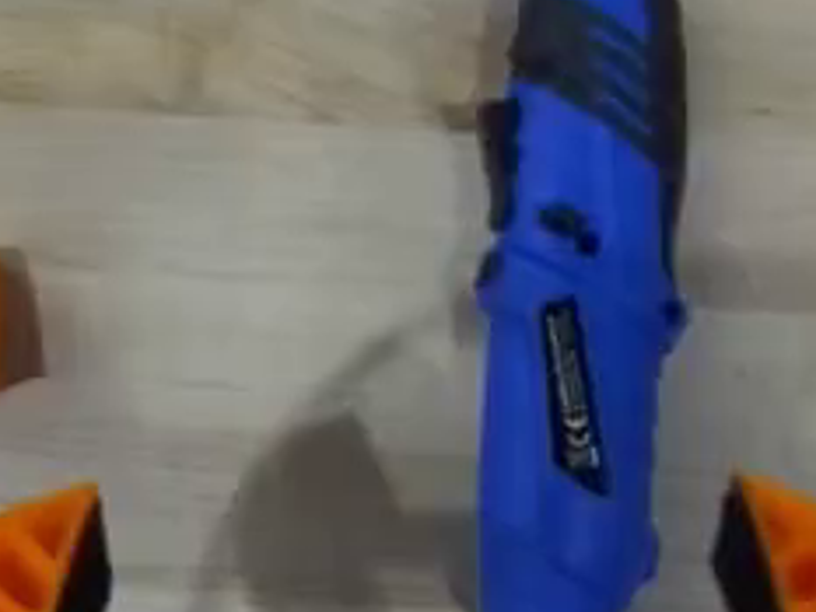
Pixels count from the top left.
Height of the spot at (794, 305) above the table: 0 mm
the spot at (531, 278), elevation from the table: 39 mm
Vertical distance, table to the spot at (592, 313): 41 mm
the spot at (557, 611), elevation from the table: 41 mm
